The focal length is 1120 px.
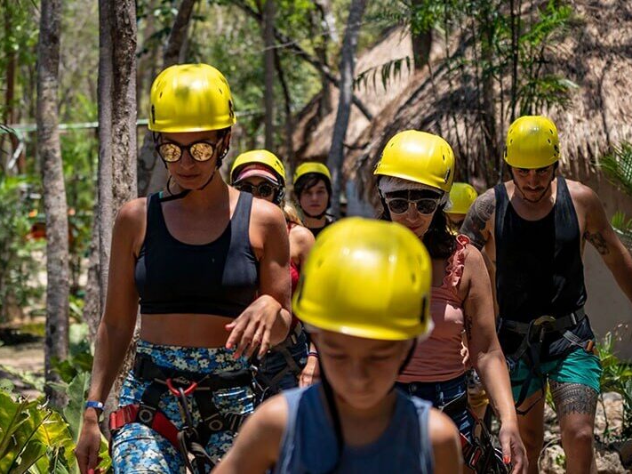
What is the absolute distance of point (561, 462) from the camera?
7577mm

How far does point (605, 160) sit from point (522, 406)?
2.80m

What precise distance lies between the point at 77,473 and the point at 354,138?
11136 mm

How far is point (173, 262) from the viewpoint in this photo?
371cm

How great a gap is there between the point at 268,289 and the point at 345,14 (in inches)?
1105

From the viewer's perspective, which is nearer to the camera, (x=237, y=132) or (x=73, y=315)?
(x=73, y=315)

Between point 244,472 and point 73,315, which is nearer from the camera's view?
point 244,472

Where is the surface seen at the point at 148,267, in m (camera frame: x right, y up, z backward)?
(-0.56, -0.10, -3.73)

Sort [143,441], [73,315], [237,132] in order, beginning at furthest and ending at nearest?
1. [237,132]
2. [73,315]
3. [143,441]

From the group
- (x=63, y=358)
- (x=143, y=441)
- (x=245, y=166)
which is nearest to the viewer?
(x=143, y=441)

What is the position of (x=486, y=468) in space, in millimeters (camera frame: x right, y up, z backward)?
(642, -869, -4208)

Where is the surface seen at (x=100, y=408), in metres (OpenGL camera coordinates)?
(-0.73, -0.58, -3.79)

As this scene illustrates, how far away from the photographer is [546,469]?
25.1ft

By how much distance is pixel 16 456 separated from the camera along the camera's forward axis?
5.25m

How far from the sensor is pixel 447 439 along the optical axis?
8.83ft

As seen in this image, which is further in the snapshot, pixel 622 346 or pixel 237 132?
pixel 237 132

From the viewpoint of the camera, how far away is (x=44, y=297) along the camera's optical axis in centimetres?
1879

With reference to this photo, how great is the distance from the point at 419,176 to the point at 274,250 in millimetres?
810

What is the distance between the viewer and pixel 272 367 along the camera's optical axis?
5.83m

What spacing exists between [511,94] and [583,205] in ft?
14.1

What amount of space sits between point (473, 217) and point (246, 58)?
18.8 meters

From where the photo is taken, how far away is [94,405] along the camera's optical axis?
12.5 ft

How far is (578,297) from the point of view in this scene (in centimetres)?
581
